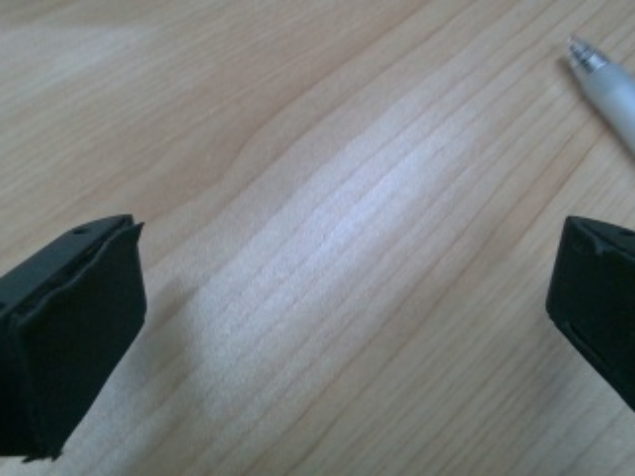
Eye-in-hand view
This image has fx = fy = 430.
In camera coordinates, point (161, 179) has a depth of 4.8 inches.
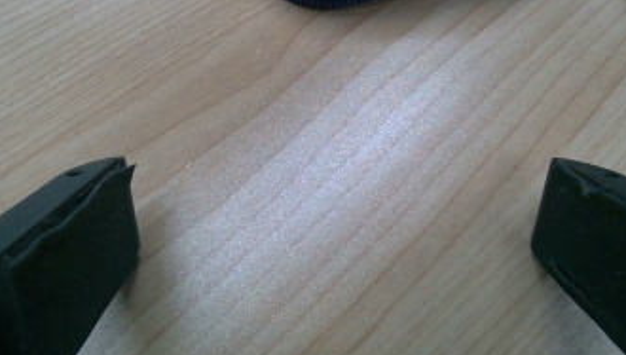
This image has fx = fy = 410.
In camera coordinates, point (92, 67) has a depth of 4.6 inches.
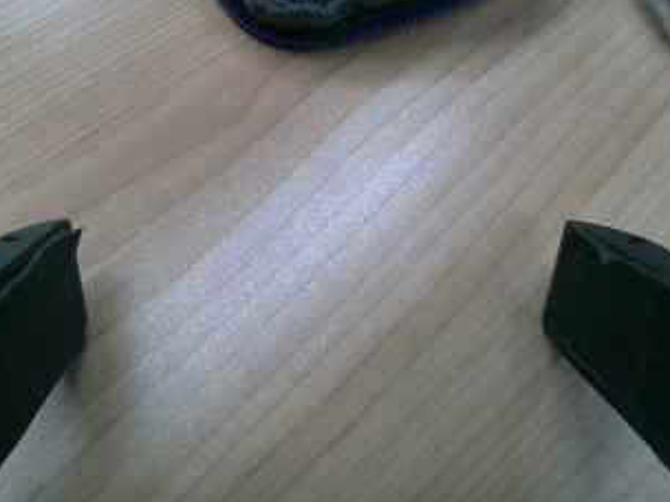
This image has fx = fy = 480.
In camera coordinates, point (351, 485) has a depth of 3.5 inches.
